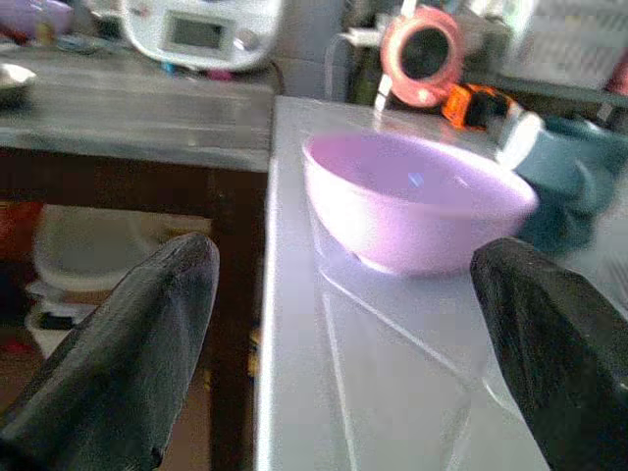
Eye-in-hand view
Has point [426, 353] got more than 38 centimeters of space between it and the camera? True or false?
false
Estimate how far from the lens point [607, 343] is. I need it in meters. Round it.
0.06 meters
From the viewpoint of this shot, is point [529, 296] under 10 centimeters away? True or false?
true
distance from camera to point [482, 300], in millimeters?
96 millimeters
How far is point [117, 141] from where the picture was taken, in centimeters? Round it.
38 centimeters
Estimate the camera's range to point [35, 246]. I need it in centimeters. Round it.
84 centimeters
